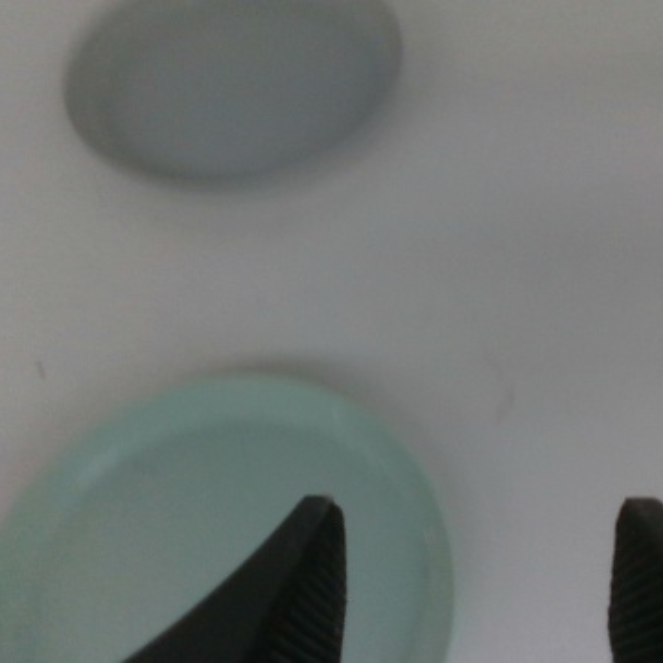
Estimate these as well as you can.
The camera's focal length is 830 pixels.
how much further forward from the fingertips to the grey bowl near (231,83)
Report lengths in meters. Answer in a sentence.
=> The grey bowl near (231,83) lies ahead of the gripper tips, along the gripper axis, by 0.373m.
You're trying to reach the grey bowl near (231,83). Move left or right? Tell me briefly.
=> The grey bowl near (231,83) lies to the gripper's left.
